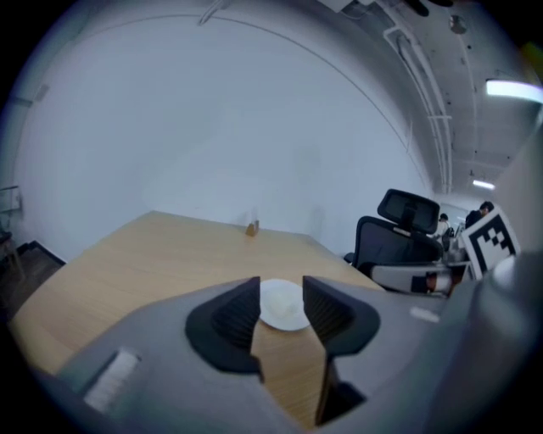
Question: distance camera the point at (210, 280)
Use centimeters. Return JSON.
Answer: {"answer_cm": 28.3}

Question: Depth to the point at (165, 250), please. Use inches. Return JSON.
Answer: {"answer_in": 12.5}

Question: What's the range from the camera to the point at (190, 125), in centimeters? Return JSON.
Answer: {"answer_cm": 50.7}

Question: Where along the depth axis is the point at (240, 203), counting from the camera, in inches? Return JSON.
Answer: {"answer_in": 28.0}

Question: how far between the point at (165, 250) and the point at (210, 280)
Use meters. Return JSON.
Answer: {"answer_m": 0.186}

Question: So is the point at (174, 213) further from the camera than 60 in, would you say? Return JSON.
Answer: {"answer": false}

